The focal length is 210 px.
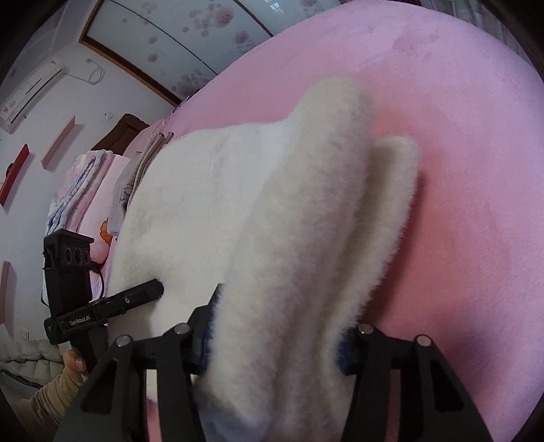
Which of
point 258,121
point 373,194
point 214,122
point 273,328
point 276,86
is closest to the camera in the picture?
point 273,328

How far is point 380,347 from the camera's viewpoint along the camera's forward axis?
6.3 centimetres

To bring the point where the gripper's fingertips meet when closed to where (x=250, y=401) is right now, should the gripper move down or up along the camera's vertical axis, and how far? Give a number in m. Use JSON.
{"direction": "down", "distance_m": 0.026}

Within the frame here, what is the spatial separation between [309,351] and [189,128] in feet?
2.592

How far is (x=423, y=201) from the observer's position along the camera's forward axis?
0.101 metres

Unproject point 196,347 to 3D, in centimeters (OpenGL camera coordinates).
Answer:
(-3.0, -4.4, -6.9)

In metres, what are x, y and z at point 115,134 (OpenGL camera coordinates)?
(-1.411, 0.899, -1.308)

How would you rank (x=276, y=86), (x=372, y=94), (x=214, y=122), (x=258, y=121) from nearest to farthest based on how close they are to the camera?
(x=372, y=94)
(x=258, y=121)
(x=276, y=86)
(x=214, y=122)

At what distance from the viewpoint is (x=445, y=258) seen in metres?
0.083

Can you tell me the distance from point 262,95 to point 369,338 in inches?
16.54

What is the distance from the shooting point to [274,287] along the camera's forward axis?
0.245 feet

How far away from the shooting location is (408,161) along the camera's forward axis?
0.093 m

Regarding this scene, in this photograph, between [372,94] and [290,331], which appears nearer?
[290,331]

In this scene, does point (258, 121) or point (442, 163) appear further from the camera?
point (258, 121)

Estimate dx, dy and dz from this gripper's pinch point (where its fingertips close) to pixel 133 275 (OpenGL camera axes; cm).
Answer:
(-15.1, -0.8, -5.5)

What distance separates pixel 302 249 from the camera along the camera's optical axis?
3.03 inches

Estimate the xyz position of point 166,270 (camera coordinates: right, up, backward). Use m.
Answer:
(-0.100, -0.033, -0.174)

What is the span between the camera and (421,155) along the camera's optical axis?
0.109 metres

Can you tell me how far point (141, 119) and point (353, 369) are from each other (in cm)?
243.0

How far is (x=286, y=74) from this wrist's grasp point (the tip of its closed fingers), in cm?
40.7

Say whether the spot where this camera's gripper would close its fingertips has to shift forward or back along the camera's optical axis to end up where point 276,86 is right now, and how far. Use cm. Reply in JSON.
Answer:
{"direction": "forward", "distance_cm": 19.0}

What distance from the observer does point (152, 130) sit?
1.270m

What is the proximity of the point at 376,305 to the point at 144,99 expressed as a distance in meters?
2.608

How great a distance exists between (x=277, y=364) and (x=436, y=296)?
86mm

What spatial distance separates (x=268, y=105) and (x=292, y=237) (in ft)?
1.000

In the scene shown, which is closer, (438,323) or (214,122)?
(438,323)

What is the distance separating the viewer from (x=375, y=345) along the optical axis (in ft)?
0.212
